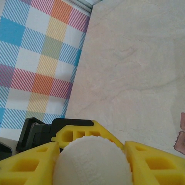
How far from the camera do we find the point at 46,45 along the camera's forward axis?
67.4cm

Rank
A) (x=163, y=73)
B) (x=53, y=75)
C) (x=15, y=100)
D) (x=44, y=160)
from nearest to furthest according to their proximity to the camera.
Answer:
(x=44, y=160) → (x=163, y=73) → (x=15, y=100) → (x=53, y=75)

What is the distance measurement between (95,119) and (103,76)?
15.2 centimetres

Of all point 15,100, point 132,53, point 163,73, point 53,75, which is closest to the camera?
point 163,73

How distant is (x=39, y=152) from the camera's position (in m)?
0.076

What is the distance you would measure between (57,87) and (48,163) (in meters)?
0.684

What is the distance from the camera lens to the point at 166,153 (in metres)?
0.074

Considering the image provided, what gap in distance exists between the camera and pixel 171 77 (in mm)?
347

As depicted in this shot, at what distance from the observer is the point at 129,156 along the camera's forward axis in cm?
8.4

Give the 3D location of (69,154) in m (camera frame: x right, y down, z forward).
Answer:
(-0.012, 0.033, 0.079)

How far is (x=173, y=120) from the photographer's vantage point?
0.324m

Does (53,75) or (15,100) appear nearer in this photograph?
(15,100)

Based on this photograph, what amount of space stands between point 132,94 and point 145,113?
6.7 cm

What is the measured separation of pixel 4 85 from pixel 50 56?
23.2 cm

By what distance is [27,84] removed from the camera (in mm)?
652

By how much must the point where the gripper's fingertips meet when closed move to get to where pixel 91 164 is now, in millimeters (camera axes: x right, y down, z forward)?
(1, 1, -16)

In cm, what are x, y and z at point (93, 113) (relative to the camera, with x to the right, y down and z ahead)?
(0.2, 7.7, 54.3)

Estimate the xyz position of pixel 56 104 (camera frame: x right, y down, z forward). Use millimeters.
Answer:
(-181, 60, 744)

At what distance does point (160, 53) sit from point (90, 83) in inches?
11.20

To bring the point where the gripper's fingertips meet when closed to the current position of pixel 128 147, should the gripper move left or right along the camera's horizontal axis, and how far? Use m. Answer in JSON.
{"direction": "right", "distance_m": 0.022}

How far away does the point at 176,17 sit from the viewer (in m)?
0.364

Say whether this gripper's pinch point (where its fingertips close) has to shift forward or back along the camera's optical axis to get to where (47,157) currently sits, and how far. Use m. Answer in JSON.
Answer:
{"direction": "back", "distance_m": 0.020}

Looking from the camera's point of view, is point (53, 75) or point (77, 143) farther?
point (53, 75)

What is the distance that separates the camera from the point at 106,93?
0.510 metres

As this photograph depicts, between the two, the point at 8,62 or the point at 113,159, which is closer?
the point at 113,159

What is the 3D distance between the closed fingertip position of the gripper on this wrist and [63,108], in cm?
69.4

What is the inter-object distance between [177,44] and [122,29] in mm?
212
